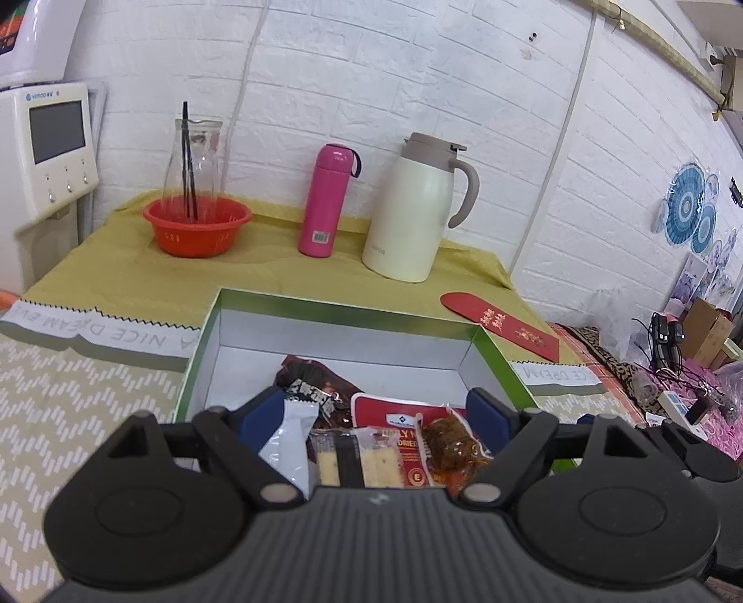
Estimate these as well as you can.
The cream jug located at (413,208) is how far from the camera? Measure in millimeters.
561 mm from the camera.
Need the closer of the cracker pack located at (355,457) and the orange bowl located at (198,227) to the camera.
The cracker pack is closer to the camera.
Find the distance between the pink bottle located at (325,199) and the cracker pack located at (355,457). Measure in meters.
Straight line: 0.447 m.
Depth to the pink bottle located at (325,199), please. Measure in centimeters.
Somewhere near 55.6 cm.
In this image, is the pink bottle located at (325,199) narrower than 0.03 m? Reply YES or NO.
NO.
